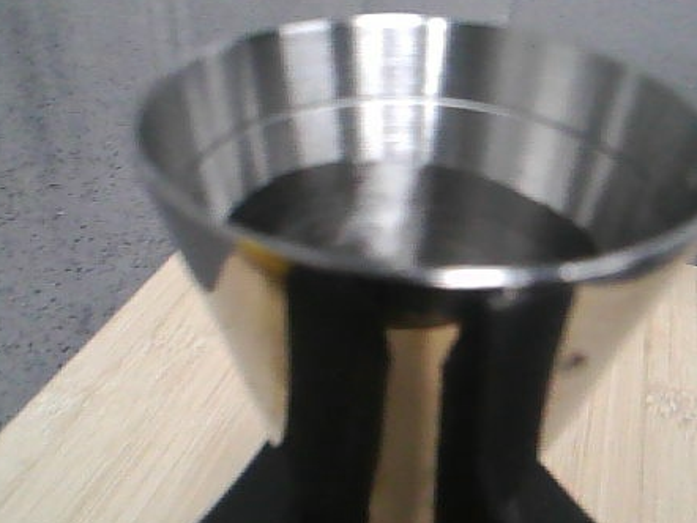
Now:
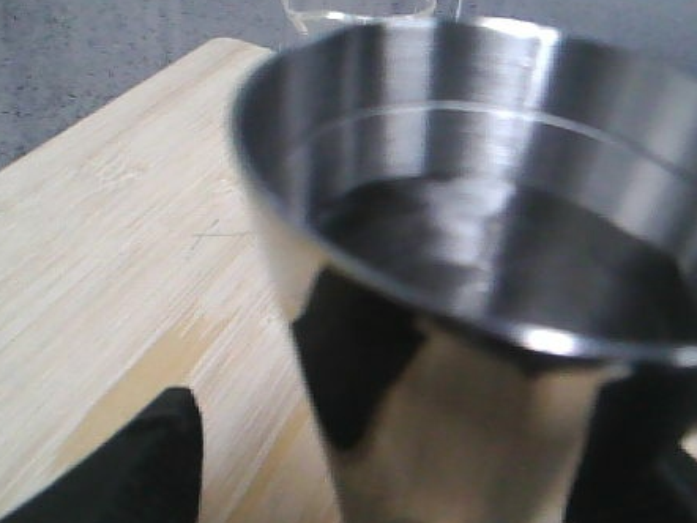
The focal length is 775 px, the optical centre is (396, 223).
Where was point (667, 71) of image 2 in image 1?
moved
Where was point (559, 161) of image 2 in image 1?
moved
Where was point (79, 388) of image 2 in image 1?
out of view
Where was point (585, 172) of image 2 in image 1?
moved
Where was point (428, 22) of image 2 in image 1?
moved
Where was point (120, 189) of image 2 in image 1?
[194, 357]
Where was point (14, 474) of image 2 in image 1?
out of view
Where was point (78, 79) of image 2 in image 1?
[129, 223]
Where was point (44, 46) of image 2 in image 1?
[93, 189]
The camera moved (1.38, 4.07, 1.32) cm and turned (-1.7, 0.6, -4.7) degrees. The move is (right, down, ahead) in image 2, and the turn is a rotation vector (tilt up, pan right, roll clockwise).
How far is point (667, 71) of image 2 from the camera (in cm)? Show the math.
Match in image 1: it moved, so can't triangulate
Estimated depth ~ 8.6 cm
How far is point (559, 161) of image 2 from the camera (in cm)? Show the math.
Match in image 1: it moved, so can't triangulate
Estimated depth ~ 9.9 cm
